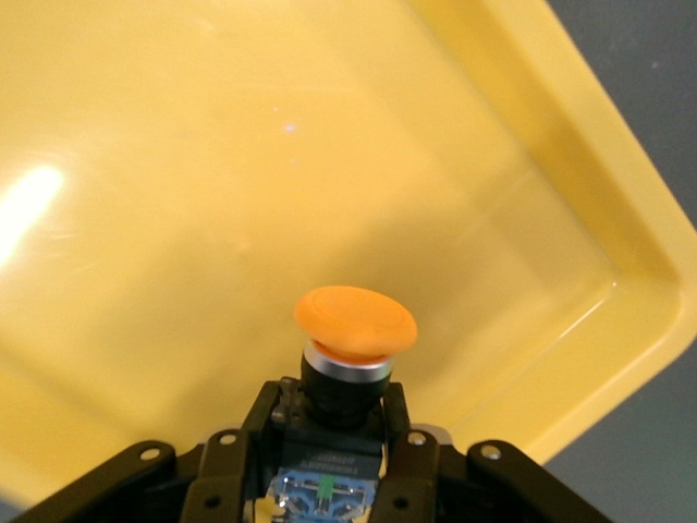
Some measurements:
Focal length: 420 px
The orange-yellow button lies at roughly 13.0 cm from the camera.
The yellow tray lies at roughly 15.9 cm from the camera.
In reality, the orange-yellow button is 3.8 cm wide.
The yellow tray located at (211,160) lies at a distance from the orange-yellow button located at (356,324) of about 8.5 cm.
